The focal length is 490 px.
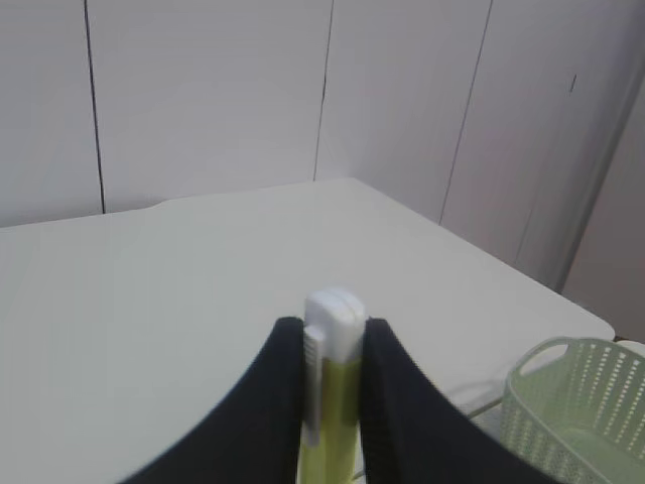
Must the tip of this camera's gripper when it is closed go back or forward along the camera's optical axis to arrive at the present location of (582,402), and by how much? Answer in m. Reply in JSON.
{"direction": "forward", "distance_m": 0.342}

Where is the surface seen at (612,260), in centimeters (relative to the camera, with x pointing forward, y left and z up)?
(160.6, -92.9, -11.3)

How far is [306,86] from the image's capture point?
2.921 ft

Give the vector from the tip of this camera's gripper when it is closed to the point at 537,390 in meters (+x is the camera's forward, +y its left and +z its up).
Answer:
(0.312, -0.184, -0.111)

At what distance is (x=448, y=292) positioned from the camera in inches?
26.32

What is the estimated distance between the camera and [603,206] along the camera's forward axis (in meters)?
1.612

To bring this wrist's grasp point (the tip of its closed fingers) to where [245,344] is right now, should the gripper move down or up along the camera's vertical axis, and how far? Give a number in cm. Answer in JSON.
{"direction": "down", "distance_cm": 9.7}

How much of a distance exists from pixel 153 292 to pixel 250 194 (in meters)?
0.350

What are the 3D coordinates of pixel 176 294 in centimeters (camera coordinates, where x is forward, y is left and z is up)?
(60.9, 17.9, -8.5)

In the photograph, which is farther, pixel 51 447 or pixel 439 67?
pixel 439 67

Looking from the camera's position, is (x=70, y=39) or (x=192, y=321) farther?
(x=70, y=39)

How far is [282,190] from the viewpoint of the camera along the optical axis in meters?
0.955

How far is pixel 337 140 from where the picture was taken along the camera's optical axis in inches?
38.60

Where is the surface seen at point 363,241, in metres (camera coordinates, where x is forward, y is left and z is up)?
(0.787, -0.064, -0.026)

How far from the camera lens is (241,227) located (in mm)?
793

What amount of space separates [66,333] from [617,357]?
21.17 inches

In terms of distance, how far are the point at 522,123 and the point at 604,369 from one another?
952 mm

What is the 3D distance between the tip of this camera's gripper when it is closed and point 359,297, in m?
0.526

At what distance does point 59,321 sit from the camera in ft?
1.776

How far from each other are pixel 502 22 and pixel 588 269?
98.7cm

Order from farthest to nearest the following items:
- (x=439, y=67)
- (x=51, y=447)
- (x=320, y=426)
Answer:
(x=439, y=67) → (x=51, y=447) → (x=320, y=426)

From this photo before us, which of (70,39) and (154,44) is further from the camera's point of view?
(154,44)

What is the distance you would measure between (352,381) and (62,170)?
2.440ft

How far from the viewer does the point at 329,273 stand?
689mm

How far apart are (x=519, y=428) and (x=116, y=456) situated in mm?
312

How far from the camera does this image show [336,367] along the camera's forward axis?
10.6cm

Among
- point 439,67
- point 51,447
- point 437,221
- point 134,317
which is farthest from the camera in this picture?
point 437,221
